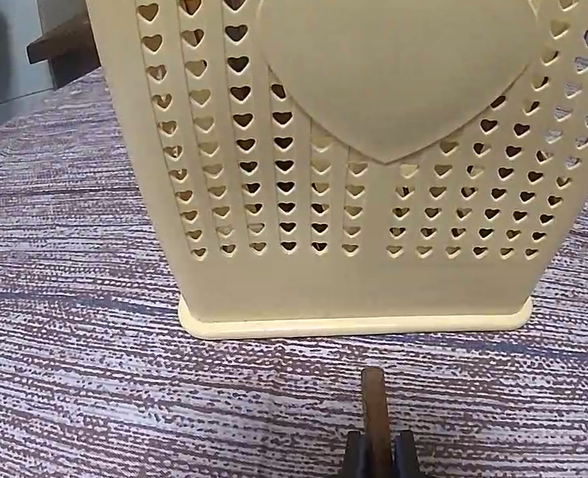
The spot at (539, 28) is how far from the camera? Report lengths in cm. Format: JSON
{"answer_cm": 7.7}
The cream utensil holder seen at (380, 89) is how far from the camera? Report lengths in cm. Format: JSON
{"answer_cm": 9.1}
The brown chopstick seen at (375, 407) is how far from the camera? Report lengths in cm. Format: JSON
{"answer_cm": 12.8}
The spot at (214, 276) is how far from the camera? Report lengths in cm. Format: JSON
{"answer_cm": 13.7}
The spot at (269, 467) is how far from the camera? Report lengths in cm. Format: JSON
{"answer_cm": 11.7}
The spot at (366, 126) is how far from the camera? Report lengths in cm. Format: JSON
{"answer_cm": 9.9}
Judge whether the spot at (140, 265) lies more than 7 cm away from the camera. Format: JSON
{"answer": true}
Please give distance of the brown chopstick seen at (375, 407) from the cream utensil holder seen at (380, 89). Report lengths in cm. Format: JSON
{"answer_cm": 9.2}
